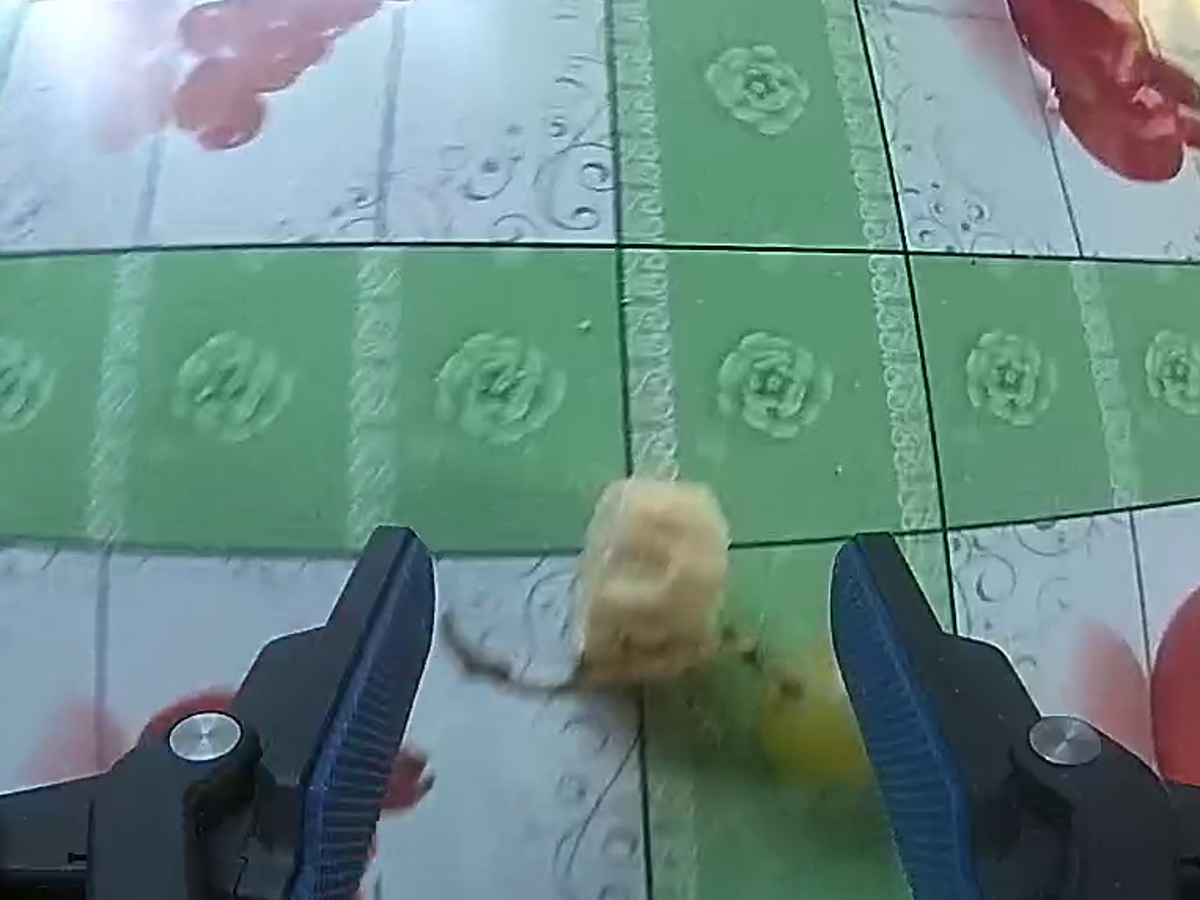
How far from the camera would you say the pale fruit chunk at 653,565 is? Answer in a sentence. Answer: Its depth is about 0.139 metres.
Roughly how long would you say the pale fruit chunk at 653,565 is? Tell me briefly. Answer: 0.030 metres, roughly.
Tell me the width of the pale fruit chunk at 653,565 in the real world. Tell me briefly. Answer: Close to 0.021 metres.
